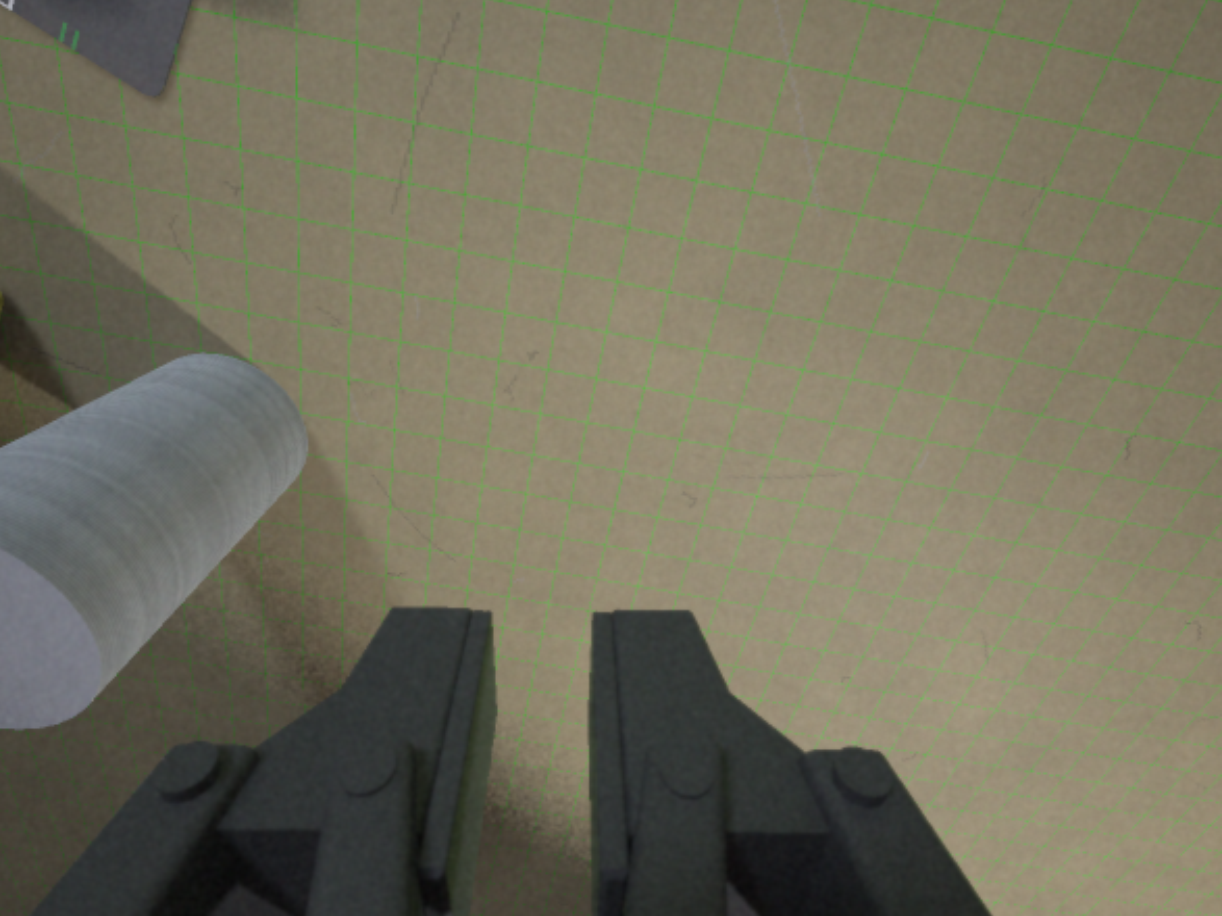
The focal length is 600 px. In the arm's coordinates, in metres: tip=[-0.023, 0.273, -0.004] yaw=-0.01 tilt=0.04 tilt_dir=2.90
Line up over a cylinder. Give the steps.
Cylinder: pixel (92, 538)
Where the gripper would land: (573, 404)
Error right in the picture ≈ -0.074 m
Error up in the picture ≈ 0.002 m
Picture right, in the arm's axes = (cos(yaw), sin(yaw)) = (cos(-0.01), sin(-0.01)) = (1.000, -0.010)
Picture up, in the arm's axes = (-sin(yaw), cos(yaw)) = (0.010, 1.000)
Move = error right * picture right + error up * picture up = -0.074 * (1.000, -0.010) + 0.002 * (0.010, 1.000) = (-0.074, 0.003) m
New position = tip + move = (-0.023, 0.273) + (-0.074, 0.003) = (-0.097, 0.276) m
Distance to move = sqrt((-0.074)^2 + 0.003^2) = 0.074 m
Already lined up (within 0.02 m)? 0.074 >= 0.02, so no
